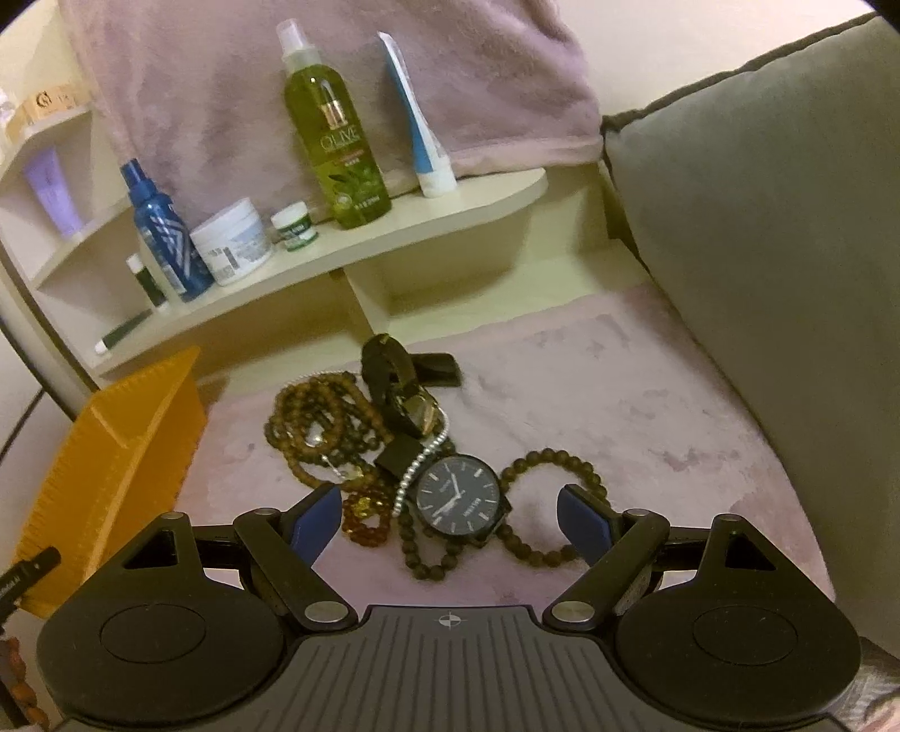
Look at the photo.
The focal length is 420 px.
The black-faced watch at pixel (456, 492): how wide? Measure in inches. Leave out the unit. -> 1.8
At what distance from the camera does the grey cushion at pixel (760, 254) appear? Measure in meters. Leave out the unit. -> 0.157
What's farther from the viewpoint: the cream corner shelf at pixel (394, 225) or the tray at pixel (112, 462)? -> tray
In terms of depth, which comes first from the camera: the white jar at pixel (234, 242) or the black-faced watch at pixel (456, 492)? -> black-faced watch
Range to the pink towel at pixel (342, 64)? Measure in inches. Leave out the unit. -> 9.9
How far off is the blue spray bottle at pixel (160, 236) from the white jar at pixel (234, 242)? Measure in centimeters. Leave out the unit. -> 8.3
